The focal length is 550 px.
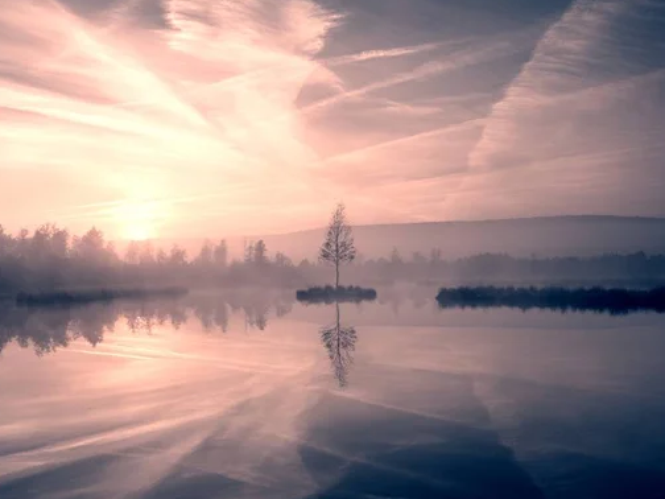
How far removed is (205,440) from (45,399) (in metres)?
8.83

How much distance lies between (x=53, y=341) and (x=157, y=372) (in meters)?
15.6

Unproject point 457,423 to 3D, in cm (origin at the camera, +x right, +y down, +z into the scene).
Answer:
(368, 513, 1615)

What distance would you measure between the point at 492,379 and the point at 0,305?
79.3m

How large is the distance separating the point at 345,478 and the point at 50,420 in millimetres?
10406

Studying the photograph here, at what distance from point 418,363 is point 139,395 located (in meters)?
12.6

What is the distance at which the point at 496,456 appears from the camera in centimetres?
1321

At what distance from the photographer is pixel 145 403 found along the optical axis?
756 inches

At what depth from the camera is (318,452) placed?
13.7 m

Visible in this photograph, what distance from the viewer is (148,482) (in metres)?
11.7

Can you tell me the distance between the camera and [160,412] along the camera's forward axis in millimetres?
17870

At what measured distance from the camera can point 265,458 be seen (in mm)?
13233

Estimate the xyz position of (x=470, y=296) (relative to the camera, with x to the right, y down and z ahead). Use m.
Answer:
(17.22, 5.92, 68.77)

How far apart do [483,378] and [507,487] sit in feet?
37.9

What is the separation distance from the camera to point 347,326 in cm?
4280

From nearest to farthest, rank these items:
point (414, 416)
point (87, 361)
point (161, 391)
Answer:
point (414, 416)
point (161, 391)
point (87, 361)

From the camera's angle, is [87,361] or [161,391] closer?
[161,391]

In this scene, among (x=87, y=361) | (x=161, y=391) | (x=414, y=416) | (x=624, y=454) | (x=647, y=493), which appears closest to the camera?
(x=647, y=493)

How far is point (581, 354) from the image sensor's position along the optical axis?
28219mm

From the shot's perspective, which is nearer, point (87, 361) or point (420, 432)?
point (420, 432)

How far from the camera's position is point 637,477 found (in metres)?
12.0

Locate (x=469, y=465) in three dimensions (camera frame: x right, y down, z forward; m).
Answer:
(3.14, 4.97, 12.57)

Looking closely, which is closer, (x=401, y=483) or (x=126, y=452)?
(x=401, y=483)
